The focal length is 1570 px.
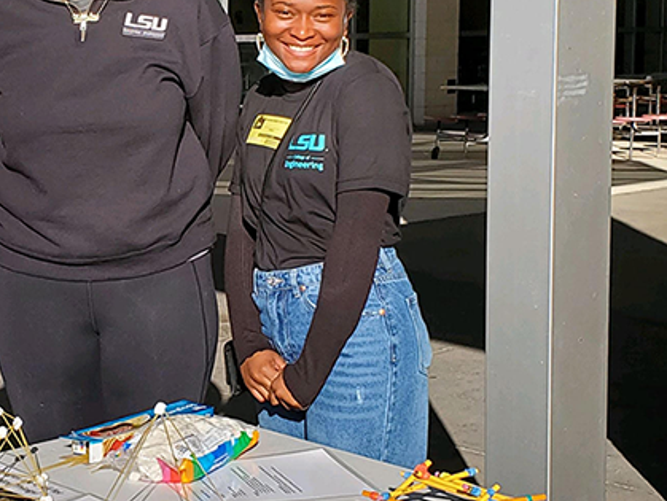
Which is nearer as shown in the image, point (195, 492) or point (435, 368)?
point (195, 492)

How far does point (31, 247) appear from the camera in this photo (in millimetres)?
3413

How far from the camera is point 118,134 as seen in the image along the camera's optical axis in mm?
3397

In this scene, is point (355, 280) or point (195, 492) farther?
point (355, 280)

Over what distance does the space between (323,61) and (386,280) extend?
54 cm

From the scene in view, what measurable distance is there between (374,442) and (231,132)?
2.64 feet

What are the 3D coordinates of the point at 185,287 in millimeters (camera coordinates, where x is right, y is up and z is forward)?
(-335, -83, 3532)

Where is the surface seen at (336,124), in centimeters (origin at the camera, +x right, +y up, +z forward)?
(1, 29, 363)

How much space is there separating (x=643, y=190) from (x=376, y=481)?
1284 centimetres

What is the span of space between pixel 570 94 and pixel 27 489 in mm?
1438

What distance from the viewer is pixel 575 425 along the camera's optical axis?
11.7 feet

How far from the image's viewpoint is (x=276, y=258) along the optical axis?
375 centimetres

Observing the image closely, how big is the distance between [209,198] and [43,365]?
540 mm

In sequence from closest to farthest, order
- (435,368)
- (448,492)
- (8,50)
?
(448,492) < (8,50) < (435,368)

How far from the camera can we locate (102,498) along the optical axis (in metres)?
2.91

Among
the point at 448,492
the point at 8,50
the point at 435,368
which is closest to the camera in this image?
the point at 448,492

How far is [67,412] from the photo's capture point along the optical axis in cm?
355

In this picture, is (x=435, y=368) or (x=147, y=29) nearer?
(x=147, y=29)

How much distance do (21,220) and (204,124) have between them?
0.49 m

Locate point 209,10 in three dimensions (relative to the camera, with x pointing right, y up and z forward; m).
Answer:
(-0.29, 0.55, 3.60)

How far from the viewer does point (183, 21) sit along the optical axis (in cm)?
350

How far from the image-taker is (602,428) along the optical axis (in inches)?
144

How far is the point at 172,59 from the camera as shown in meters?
3.47
